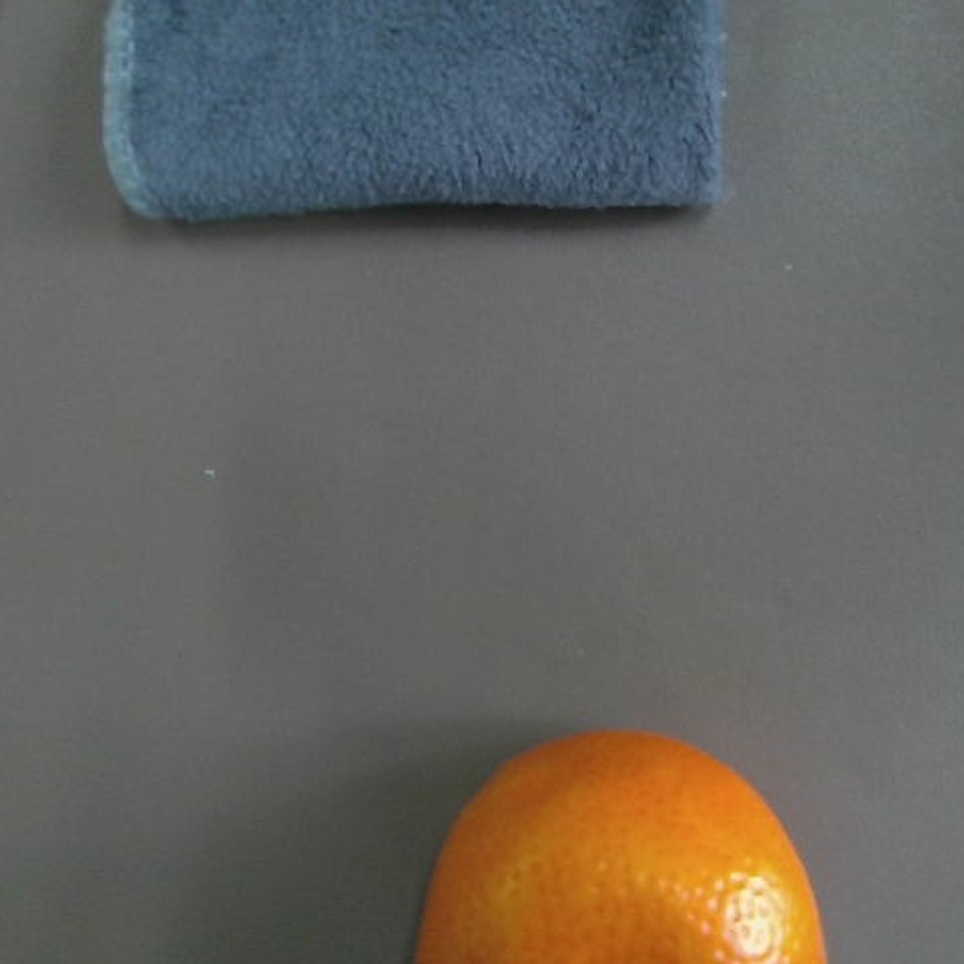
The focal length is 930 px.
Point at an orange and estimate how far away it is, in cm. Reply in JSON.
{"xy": [613, 848], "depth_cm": 14.5}
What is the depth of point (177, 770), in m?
0.199
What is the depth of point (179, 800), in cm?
19.9
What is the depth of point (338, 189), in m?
0.192
